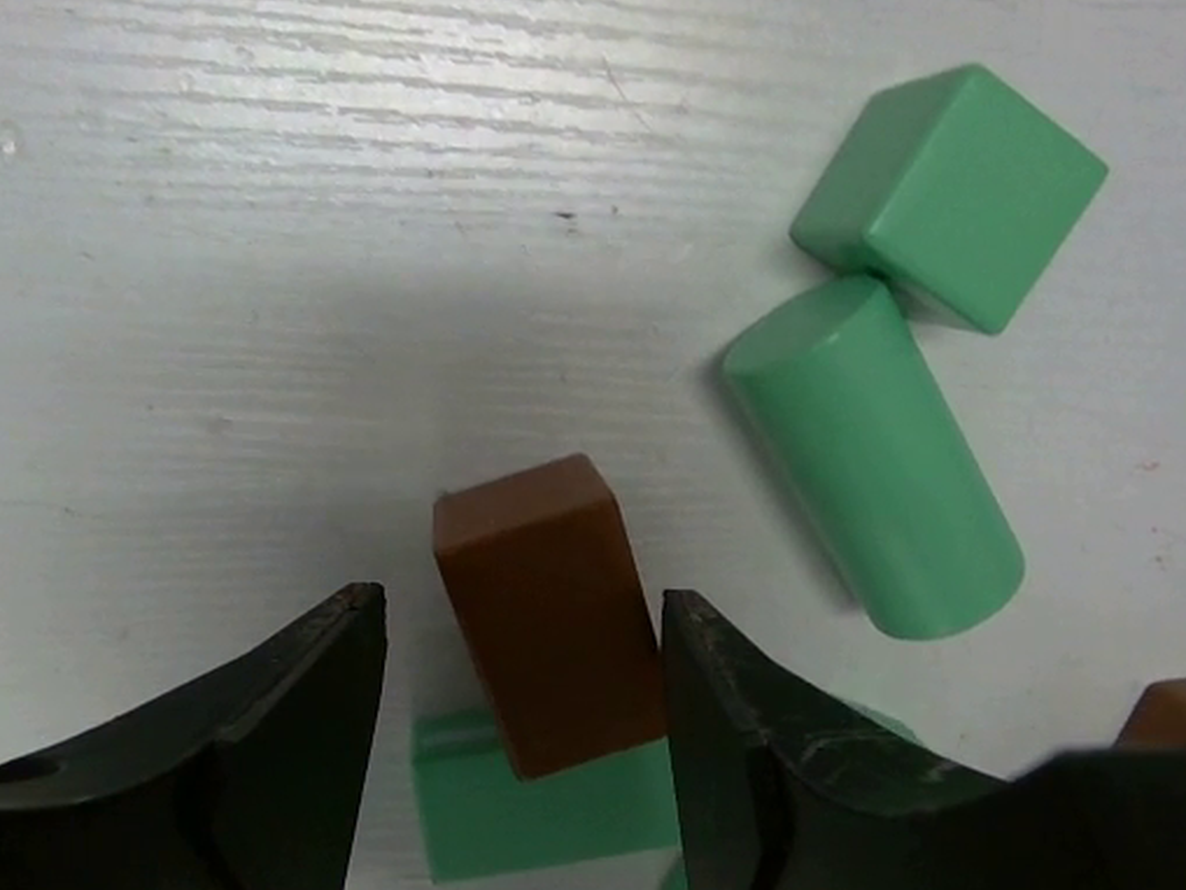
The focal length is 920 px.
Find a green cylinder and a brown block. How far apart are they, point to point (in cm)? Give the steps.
Green cylinder: at (830, 378), depth: about 14.2 cm
Brown block: at (534, 560), depth: about 14.0 cm
Gap across the image: about 5.4 cm
Depth gap = 14.2 - 14.0 = 0.2 cm
Distance = sqrt(gap across the image^2 + depth gap^2) = sqrt(5.4^2 + 0.2^2) = 5.4 cm
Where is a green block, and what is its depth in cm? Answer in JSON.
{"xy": [954, 192], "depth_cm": 13.4}
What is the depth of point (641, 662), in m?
0.15
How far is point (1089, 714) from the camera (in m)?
0.20
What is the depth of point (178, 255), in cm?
15.1
